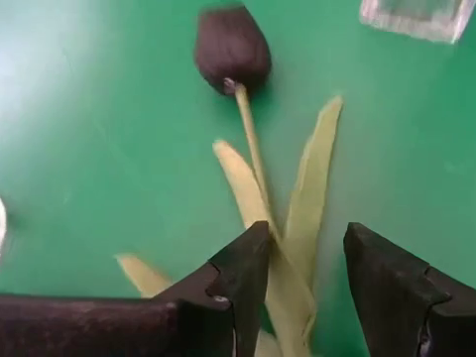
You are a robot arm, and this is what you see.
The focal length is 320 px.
vertical gripper-frame offset to the dark-headed tulip at column 233, row 50, in centimetres? -> 6.1cm up
Identify whether the dark-headed tulip at column 233, row 50 is left or right of the gripper in the image. -> left
How far forward must the end effector still travel before its fingertips come level with the dark-headed tulip at column 233, row 50, in centimetres? -> 5.1cm
